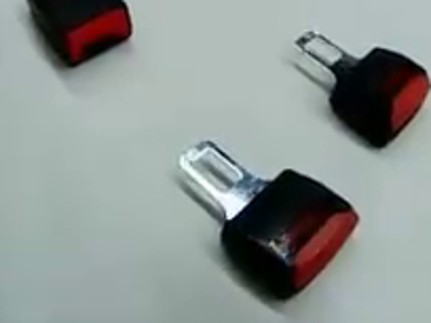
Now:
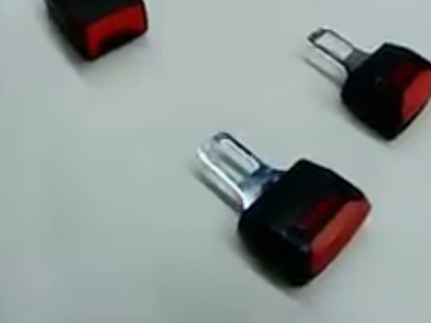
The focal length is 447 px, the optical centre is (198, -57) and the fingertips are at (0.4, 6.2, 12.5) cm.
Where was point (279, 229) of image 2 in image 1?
[263, 241]
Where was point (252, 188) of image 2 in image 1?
[236, 199]
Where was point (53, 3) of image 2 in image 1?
[37, 7]
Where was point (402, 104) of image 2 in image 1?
[392, 111]
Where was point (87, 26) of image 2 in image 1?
[70, 31]
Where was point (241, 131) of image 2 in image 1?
[225, 140]
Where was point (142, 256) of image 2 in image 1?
[125, 266]
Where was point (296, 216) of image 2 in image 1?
[281, 228]
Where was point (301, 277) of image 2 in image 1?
[285, 291]
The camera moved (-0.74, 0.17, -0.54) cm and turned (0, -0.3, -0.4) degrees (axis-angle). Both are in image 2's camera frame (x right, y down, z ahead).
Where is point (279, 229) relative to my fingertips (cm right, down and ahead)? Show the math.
Match in image 1: (263, 241)
Lens distortion: too large to triangulate
Depth ≈ 15.5 cm
Right of the camera ≈ 3.3 cm
Down from the camera ≈ 11.8 cm
Offset = (right, down, depth) - fingertips = (3.3, 11.8, 15.5) - (0.4, 6.2, 12.5) = (2.9, 5.6, 3.0) cm
Is that point where the fingertips would close? no
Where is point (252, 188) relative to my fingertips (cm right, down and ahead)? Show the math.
Match in image 1: (236, 199)
Lens distortion: too large to triangulate
Depth ≈ 19.0 cm
Right of the camera ≈ 2.6 cm
Down from the camera ≈ 11.8 cm
Offset = (right, down, depth) - fingertips = (2.6, 11.8, 19.0) - (0.4, 6.2, 12.5) = (2.2, 5.6, 6.5) cm
Is that point where the fingertips would close? no
